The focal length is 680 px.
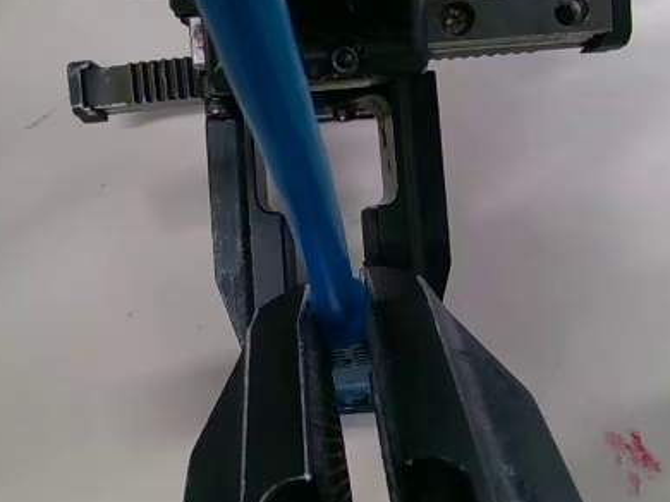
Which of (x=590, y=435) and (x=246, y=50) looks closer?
(x=246, y=50)

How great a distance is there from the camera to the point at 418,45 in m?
0.122

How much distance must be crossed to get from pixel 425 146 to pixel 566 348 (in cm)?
6.1

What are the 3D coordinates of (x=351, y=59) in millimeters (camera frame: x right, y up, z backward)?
(3, 34, -120)

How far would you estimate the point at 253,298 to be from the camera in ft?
0.425

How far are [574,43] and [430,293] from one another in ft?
0.254

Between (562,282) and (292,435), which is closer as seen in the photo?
(292,435)

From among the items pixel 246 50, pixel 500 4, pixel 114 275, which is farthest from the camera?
pixel 114 275

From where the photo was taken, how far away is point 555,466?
66 millimetres

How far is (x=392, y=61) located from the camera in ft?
0.399

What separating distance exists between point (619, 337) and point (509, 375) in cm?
9.7

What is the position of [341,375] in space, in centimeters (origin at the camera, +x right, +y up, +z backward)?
(0.1, -1.6, -8.8)

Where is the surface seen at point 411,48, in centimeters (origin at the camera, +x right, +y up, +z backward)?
(1.3, 3.6, -12.1)

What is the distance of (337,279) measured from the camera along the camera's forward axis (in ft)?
0.263

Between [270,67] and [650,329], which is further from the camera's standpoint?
[650,329]

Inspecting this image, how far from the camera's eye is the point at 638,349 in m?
0.160

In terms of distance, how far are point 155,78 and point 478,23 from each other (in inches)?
2.57

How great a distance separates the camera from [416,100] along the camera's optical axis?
12.8 centimetres

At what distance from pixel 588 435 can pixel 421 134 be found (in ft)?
0.255

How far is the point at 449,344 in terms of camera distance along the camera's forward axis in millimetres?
77

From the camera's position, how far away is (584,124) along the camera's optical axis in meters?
0.175

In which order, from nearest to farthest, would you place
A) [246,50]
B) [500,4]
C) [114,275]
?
1. [246,50]
2. [500,4]
3. [114,275]

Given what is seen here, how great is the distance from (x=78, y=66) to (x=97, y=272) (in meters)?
0.055
